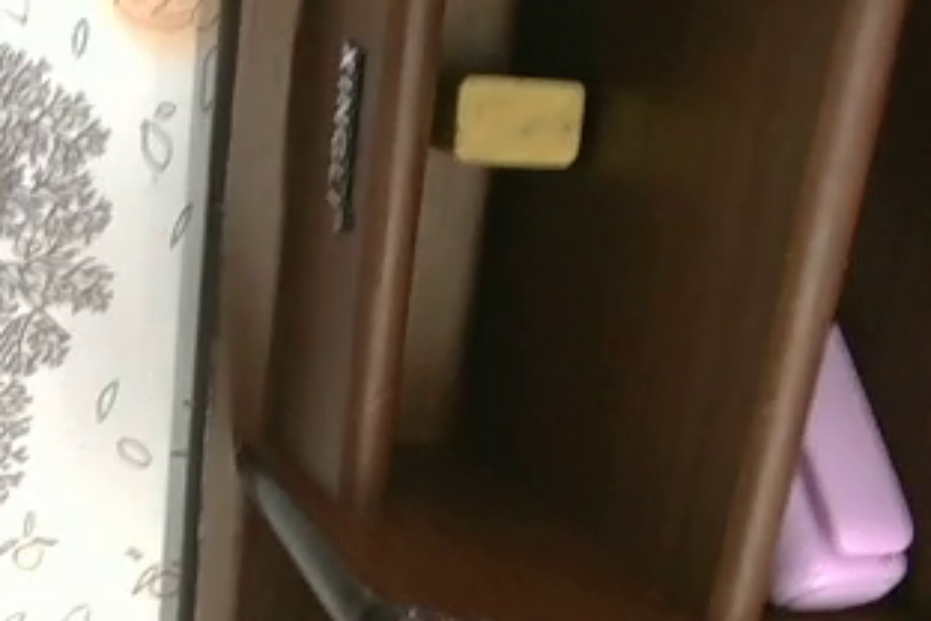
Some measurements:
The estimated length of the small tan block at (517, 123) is 21 mm.
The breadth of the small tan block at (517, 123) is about 14 mm.
